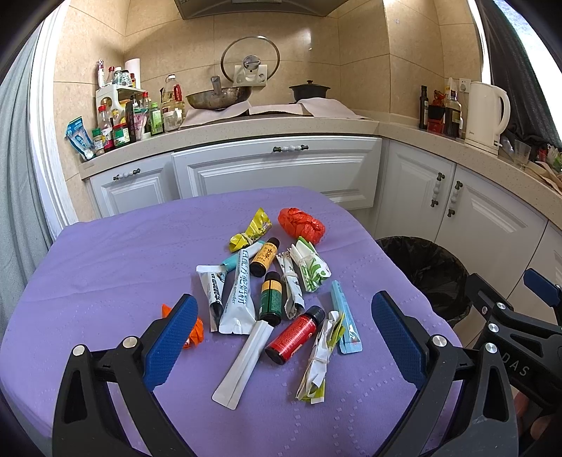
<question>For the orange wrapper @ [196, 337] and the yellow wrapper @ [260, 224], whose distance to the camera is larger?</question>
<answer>The yellow wrapper</answer>
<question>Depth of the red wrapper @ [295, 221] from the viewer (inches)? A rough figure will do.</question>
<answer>About 13 inches</answer>
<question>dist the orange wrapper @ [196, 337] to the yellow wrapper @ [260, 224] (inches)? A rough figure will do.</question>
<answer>About 8 inches</answer>
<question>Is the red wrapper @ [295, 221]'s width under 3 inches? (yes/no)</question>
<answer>Yes</answer>
